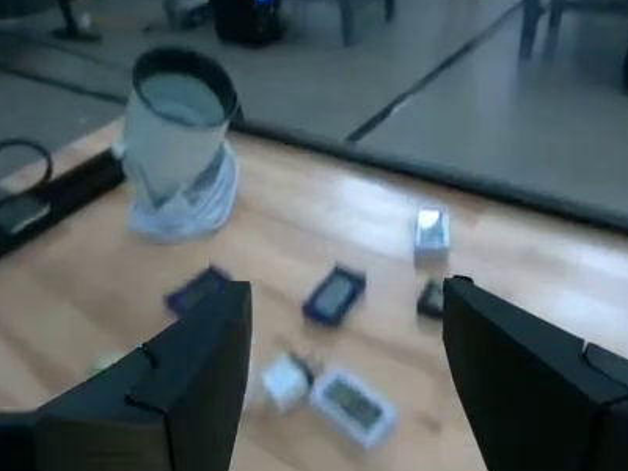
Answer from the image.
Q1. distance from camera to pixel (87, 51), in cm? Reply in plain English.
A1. Pixel (87, 51) has a depth from the camera of 385.4 cm.

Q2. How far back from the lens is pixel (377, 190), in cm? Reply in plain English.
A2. Along the camera's viewing axis, pixel (377, 190) is 62.2 cm out.

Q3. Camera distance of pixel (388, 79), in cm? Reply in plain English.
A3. Looking through the camera, pixel (388, 79) is about 289.9 cm away.

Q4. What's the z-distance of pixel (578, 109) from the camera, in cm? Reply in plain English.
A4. From where the picture was taken, pixel (578, 109) is about 239.8 cm away.

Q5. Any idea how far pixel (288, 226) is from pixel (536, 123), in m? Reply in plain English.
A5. The distance of pixel (288, 226) from pixel (536, 123) is about 2.108 m.

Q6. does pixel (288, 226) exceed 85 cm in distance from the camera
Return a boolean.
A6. false

